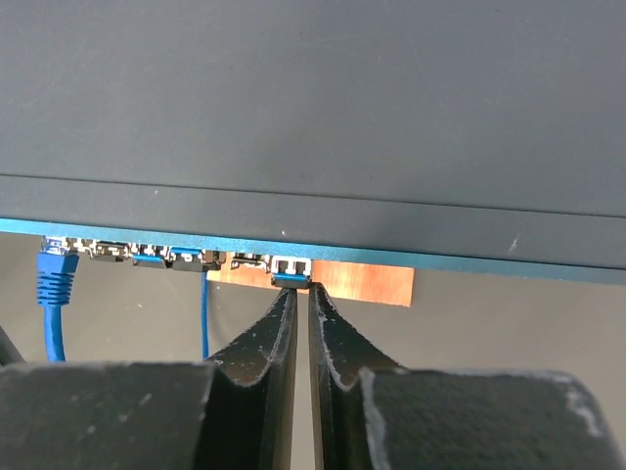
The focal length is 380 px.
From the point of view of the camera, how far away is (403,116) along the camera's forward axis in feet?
0.405

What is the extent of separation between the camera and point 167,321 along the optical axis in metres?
0.428

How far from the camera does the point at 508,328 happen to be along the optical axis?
15.86 inches

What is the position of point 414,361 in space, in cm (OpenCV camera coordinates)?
(10.8, 13.1, 40.6)

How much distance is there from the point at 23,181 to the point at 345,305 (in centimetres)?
32.6

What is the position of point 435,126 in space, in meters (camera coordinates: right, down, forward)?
(0.039, -0.036, 0.122)

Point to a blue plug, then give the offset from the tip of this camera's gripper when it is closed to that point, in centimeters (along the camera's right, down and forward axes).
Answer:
(58, 275), offset (-10.2, -0.5, 0.9)

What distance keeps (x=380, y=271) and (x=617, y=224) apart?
298mm

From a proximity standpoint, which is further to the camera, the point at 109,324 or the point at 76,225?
the point at 109,324

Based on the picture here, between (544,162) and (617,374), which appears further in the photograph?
(617,374)

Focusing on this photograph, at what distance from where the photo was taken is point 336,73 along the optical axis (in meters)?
0.127

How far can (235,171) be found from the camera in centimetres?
12.9

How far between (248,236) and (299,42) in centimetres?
6.7

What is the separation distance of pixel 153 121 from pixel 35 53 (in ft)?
0.176

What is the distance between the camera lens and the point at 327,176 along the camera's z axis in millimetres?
126

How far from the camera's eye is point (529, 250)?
0.117 m

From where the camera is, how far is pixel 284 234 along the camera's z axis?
12.7 cm
